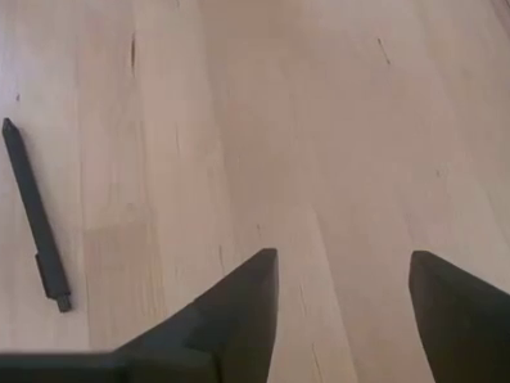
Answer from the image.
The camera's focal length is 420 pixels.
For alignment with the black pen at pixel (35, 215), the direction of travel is left.
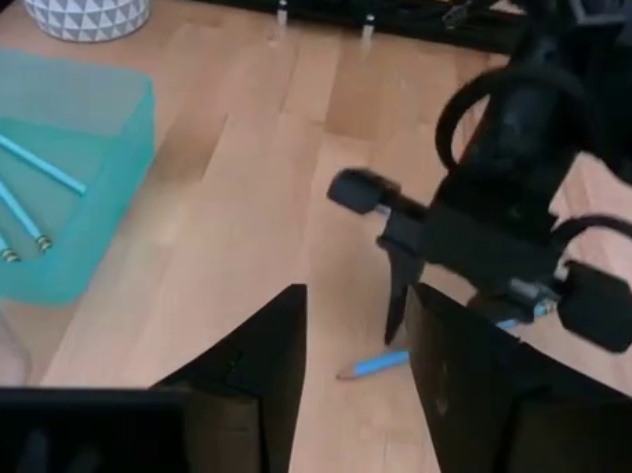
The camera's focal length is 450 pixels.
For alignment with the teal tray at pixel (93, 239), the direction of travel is left.
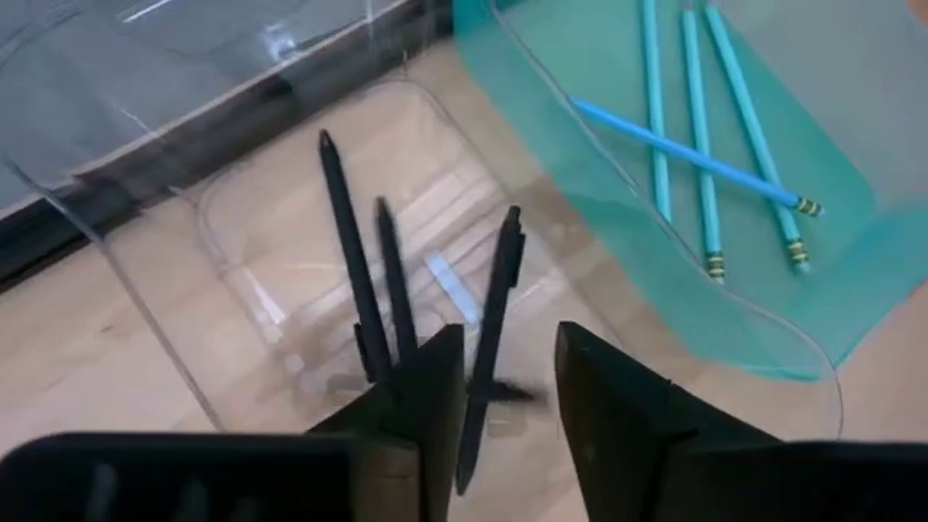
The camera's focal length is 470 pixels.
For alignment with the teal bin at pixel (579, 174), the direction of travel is right.
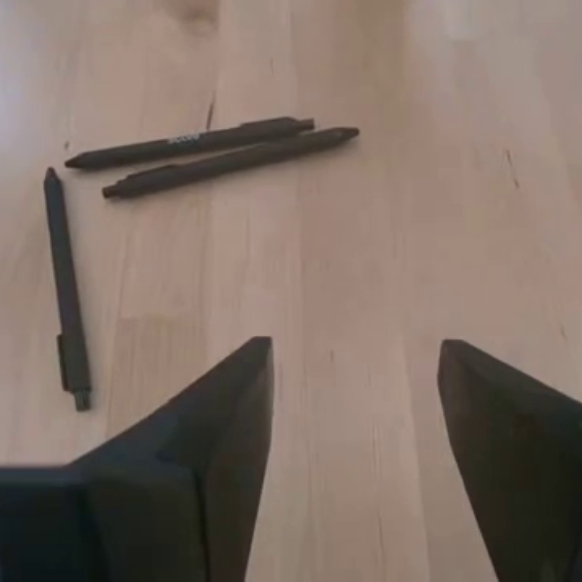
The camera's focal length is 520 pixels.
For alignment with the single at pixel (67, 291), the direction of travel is left.
